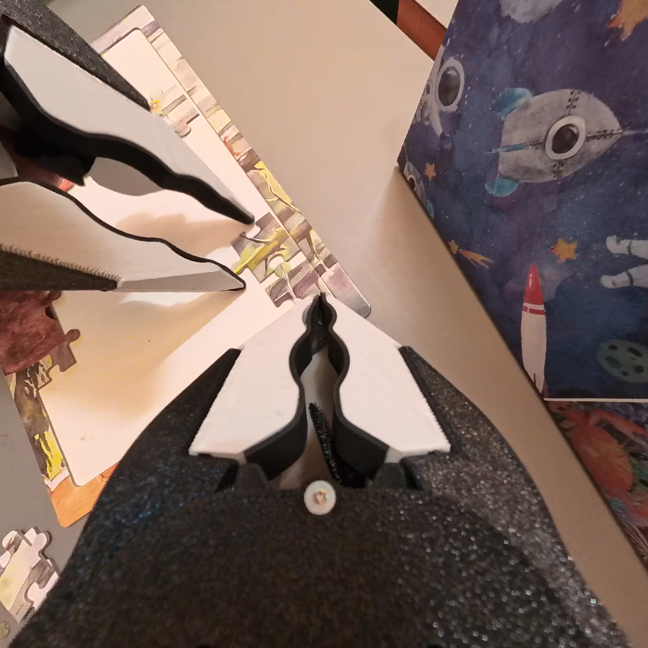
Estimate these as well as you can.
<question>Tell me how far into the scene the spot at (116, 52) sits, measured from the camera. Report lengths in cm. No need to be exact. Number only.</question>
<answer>21</answer>
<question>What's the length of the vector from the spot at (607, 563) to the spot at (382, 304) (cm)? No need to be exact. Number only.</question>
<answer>15</answer>
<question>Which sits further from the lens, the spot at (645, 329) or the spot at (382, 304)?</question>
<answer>spot at (382, 304)</answer>
